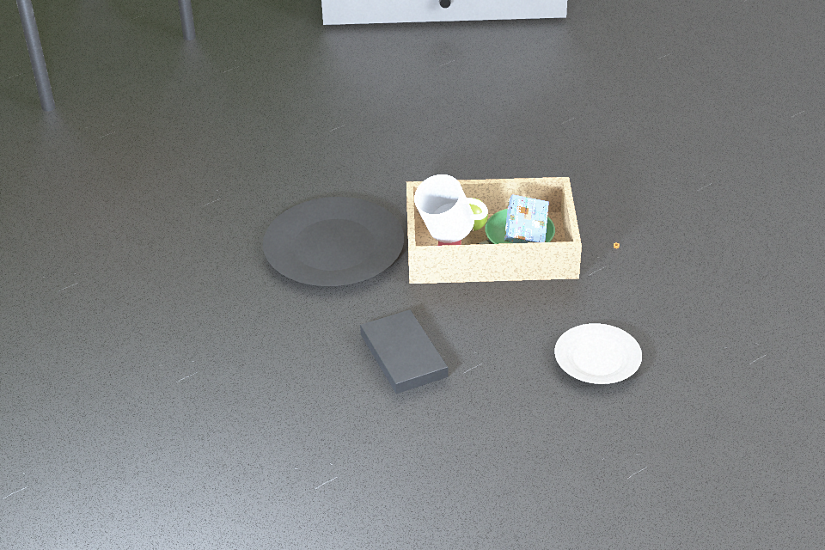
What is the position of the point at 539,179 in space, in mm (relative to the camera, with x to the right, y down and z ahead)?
(233, -176, 2490)

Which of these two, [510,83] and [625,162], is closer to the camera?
[625,162]

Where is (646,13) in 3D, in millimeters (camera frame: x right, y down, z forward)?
(534, -596, 3082)

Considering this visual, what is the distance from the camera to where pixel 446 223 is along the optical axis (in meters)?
2.341

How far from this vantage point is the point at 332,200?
2.554 metres

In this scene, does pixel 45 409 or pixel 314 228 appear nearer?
pixel 45 409

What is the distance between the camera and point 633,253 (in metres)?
2.439

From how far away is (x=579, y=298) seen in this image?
235.1cm

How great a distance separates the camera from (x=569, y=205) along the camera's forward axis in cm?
242.8

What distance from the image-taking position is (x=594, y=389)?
2.183 meters

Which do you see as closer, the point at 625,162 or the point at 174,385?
the point at 174,385

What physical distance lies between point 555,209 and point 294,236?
0.489m

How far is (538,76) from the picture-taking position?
9.488ft

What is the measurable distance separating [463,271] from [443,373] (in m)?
0.243

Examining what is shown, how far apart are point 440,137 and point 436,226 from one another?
41.9 centimetres

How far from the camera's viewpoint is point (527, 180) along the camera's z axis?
248.8cm

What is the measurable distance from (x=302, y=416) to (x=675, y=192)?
0.882 meters
